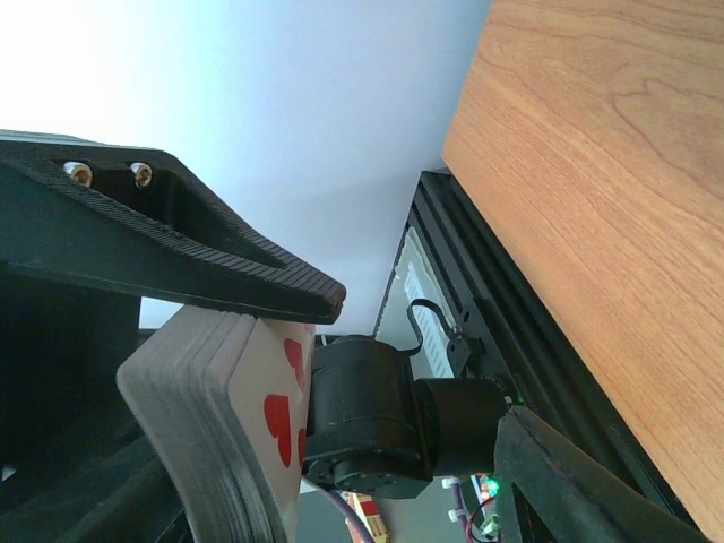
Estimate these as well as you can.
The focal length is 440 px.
> So how far away from us is the surface at column 451, row 353 in this picture? Roughly is fine.
385 millimeters
> From this vantage point, how far off is the surface at column 329, row 210? Roughly is fine.
534 millimeters
> Range to the surface at column 681, row 25? Roughly is fine.
198 millimeters
> How far would I have to move to get from the surface at column 592, row 287 to the surface at column 551, row 503 in a straight line? Roughly is fine.
196 millimeters
> For this image, determine the depth of the surface at column 252, row 457. Roughly is fine.
66 millimeters
> Under 300 millimeters from the camera, the surface at column 592, row 287? Reply YES or NO.
YES
